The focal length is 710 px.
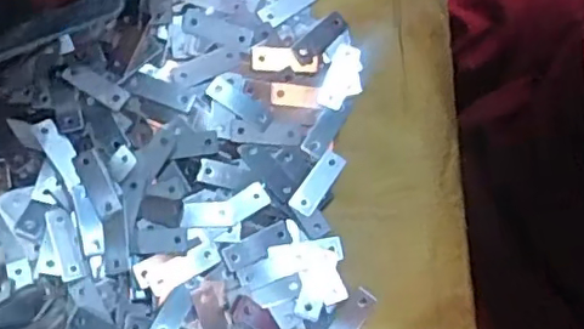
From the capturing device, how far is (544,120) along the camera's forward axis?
0.479 m

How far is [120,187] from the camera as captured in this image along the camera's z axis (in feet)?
1.114

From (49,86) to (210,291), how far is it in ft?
0.430

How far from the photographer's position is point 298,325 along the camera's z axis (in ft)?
1.086

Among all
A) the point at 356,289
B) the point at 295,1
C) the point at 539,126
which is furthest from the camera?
the point at 539,126

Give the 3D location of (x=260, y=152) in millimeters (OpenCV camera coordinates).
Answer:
(-16, -6, 354)

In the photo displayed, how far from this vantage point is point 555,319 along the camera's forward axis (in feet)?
1.433

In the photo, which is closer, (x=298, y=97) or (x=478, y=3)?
(x=298, y=97)

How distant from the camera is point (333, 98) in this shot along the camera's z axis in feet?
1.209

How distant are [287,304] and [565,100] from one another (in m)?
0.257

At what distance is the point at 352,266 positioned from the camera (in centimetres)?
34.1

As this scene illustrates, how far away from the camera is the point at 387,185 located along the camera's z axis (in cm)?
35.2

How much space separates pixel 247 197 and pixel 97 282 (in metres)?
0.081

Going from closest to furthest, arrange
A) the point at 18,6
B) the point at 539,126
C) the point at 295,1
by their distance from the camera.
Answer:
the point at 18,6 < the point at 295,1 < the point at 539,126

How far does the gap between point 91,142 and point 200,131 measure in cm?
5.4

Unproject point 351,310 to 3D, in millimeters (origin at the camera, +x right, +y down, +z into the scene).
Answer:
(28, 69, 334)

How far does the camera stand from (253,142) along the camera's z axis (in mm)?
354

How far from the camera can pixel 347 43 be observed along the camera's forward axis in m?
0.375

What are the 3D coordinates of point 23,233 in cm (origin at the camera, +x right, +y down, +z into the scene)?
(-13.0, 3.4, 33.9)

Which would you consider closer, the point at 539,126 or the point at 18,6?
the point at 18,6

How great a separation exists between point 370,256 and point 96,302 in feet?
0.431

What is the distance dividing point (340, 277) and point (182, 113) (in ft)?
0.368
